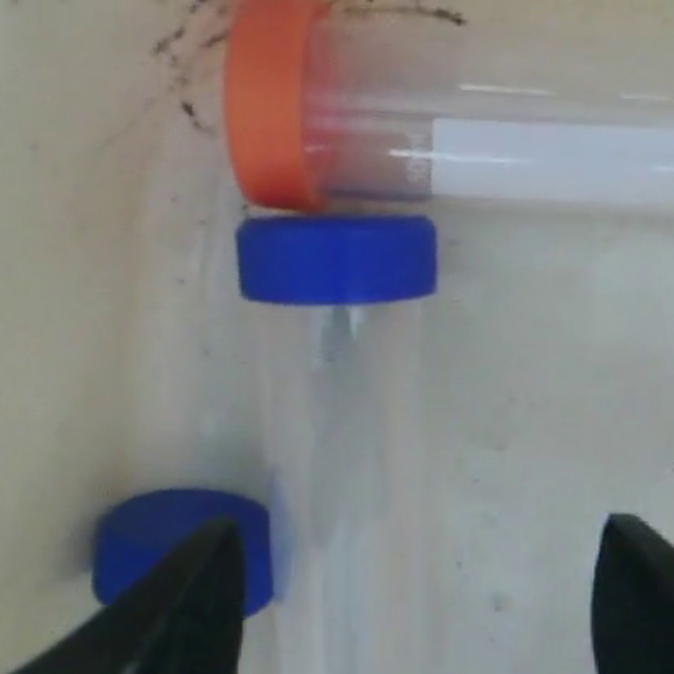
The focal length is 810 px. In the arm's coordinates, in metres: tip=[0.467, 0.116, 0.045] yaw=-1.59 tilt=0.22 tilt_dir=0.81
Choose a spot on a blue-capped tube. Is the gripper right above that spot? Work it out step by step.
Blue-capped tube: at (339, 380)
Spot straight below the gripper: (454, 473)
Offset right in the picture ≈ -0.023 m
Offset up in the picture ≈ 0.018 m
Picture right, in the arm's axes = (cos(yaw), sin(yaw)) = (cos(-1.59), sin(-1.59)) = (-0.019, -1.000)
Picture up, in the arm's axes = (-sin(yaw), cos(yaw)) = (1.000, -0.019)
Move = offset right × picture right + offset up × picture up = -0.023 × (-0.019, -1.000) + 0.018 × (1.000, -0.019) = (0.018, 0.023) m
Target = tip + move = (0.467, 0.116) + (0.018, 0.023) = (0.485, 0.139) m
Length of the move = √(0.018² + 0.023²) = 0.029 m
Lined up (within 0.02 m)? 0.029 ≥ 0.02, so no
